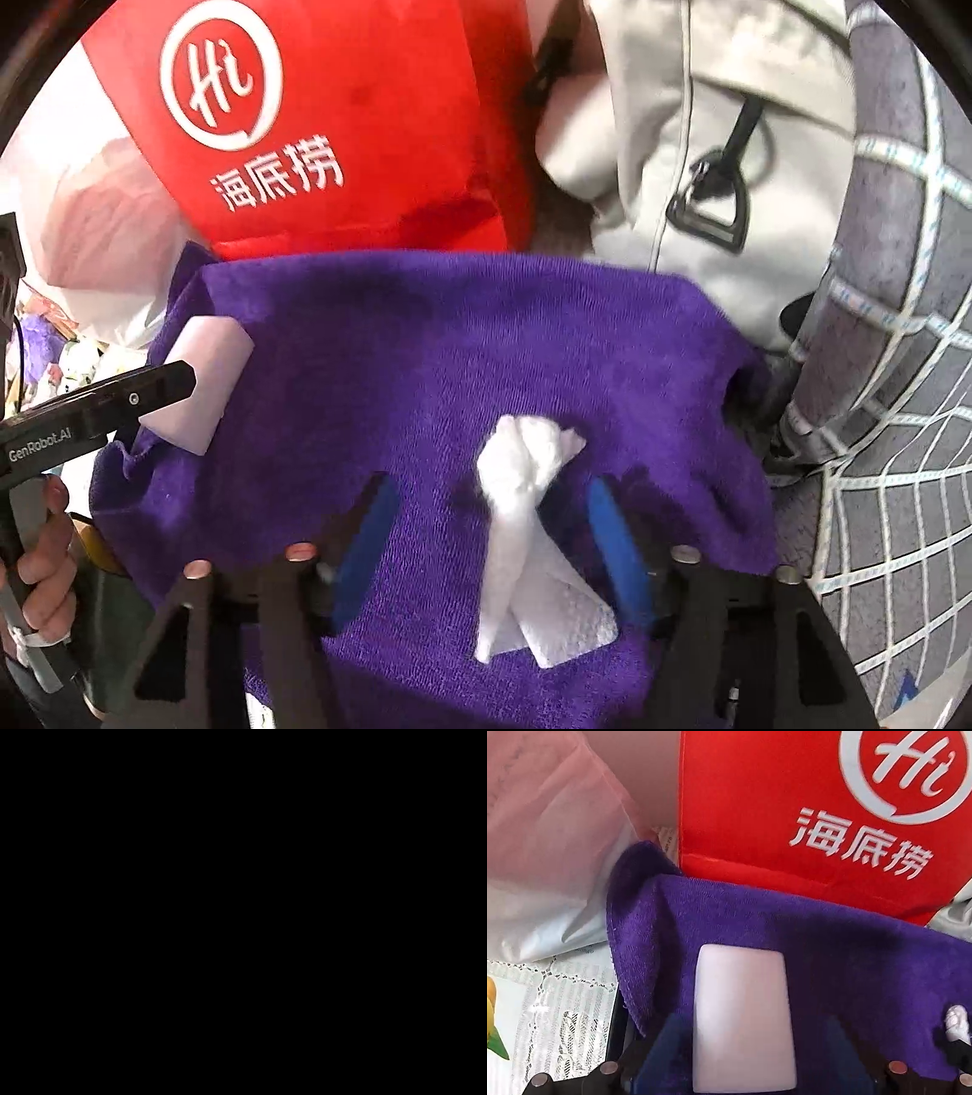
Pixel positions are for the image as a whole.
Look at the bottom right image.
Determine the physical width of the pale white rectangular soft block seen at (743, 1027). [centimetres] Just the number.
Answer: 5.0
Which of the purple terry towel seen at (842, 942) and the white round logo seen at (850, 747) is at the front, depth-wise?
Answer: white round logo
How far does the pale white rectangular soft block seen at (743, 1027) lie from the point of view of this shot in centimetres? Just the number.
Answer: 12.5
